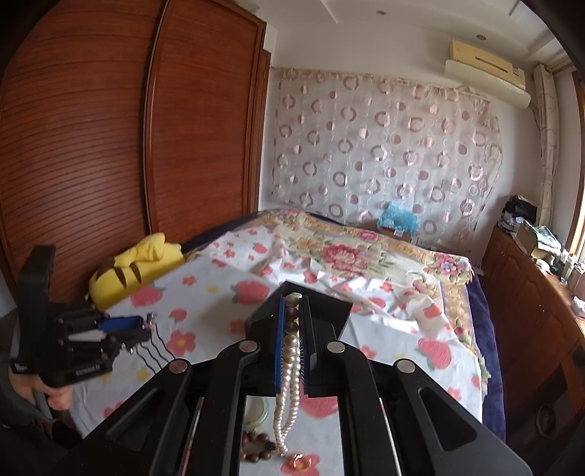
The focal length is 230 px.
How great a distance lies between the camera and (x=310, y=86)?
1804 millimetres

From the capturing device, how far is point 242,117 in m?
1.177

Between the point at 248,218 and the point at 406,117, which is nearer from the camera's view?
the point at 248,218

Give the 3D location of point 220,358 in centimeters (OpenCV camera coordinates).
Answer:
(-2.5, 4.0, 7.1)

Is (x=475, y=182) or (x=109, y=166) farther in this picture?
(x=475, y=182)

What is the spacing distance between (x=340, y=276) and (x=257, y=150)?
1.723m

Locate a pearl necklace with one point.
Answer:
[287,385]

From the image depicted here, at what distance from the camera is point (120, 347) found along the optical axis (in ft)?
0.535

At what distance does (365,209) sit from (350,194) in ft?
0.662

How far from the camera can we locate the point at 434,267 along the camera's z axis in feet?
3.686

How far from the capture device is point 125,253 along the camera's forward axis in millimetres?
583

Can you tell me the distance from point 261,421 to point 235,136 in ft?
4.360

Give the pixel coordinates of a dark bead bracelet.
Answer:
(258, 445)

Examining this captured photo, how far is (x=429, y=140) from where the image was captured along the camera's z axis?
153.9cm

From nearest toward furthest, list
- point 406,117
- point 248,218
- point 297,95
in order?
1. point 248,218
2. point 406,117
3. point 297,95

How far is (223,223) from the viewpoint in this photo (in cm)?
131.8

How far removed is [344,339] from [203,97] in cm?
114.8

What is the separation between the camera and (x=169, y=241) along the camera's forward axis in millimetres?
984

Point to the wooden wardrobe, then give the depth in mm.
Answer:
(110, 147), 589 mm

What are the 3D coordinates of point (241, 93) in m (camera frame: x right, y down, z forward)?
(-0.292, -0.900, 1.081)
